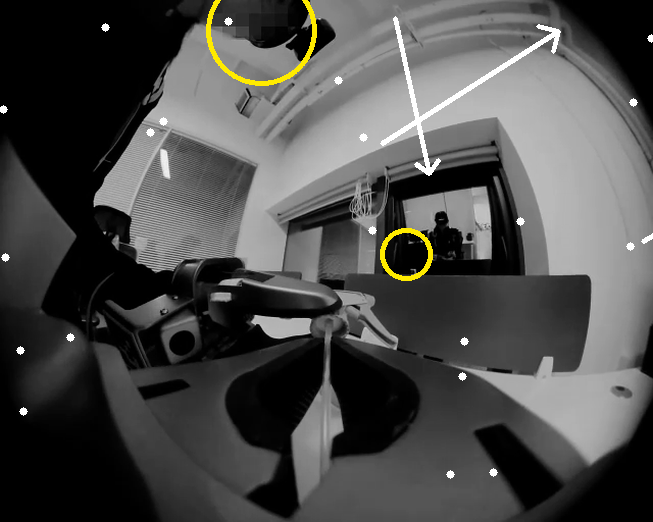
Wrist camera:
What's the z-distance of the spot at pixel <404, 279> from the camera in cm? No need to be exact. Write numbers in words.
forty-five centimetres
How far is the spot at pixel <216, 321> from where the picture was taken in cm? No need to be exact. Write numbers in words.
eleven centimetres
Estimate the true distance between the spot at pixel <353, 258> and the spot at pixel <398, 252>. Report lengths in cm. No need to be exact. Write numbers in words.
forty-nine centimetres
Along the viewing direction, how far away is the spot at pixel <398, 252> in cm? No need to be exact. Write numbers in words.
one hundred two centimetres
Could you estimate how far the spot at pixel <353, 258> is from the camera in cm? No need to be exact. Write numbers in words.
one hundred forty-four centimetres
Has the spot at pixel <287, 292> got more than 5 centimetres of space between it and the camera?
yes
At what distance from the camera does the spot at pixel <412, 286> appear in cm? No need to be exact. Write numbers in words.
forty-three centimetres
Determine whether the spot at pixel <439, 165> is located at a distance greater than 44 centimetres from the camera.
yes
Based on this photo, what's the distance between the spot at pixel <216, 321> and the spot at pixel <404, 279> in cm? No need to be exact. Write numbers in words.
forty-seven centimetres
